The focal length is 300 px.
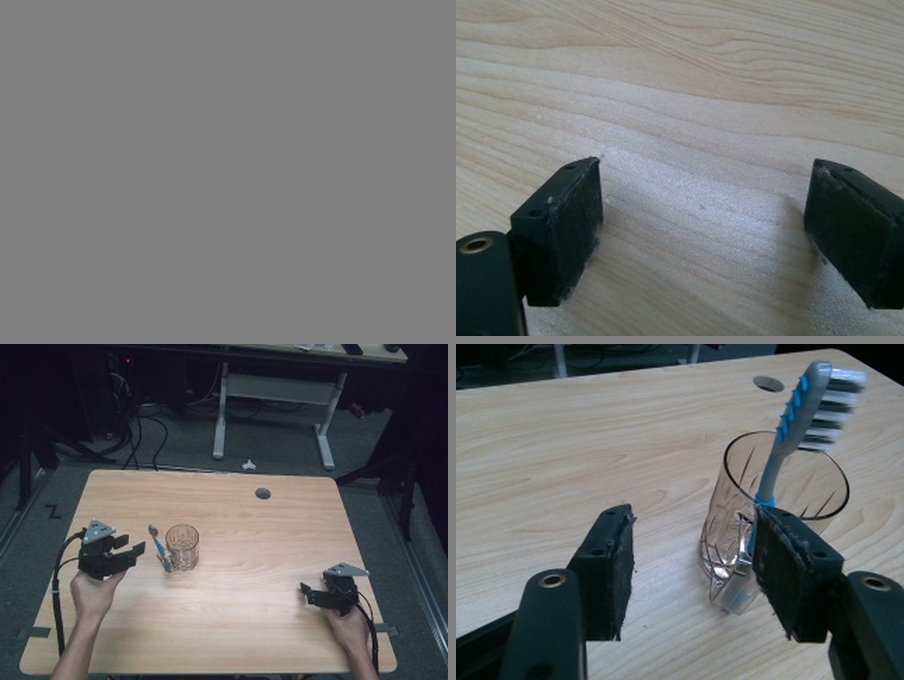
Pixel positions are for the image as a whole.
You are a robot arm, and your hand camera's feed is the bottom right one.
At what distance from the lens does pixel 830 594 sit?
74 millimetres

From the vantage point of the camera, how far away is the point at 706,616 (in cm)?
22.6

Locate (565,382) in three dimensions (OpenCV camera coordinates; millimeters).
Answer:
(-152, -172, 396)

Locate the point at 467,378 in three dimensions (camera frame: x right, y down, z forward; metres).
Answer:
(-1.039, -0.655, 1.425)

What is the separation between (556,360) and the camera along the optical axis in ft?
4.662

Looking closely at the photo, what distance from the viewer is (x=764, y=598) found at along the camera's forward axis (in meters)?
0.244

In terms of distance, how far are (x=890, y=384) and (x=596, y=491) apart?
557 millimetres

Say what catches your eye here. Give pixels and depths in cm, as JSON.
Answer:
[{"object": "toothbrush", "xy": [795, 421], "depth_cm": 9.4}]

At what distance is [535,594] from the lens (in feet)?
0.201

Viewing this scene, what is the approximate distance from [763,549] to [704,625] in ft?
0.465

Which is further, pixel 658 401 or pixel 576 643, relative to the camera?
pixel 658 401

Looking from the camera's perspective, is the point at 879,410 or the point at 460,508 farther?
the point at 879,410

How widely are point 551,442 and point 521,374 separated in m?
1.518

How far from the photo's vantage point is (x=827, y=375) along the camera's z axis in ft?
0.279

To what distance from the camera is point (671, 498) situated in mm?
294

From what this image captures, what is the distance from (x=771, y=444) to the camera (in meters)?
0.220

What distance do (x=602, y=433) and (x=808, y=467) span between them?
0.738 ft

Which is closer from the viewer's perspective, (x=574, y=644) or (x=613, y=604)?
(x=574, y=644)
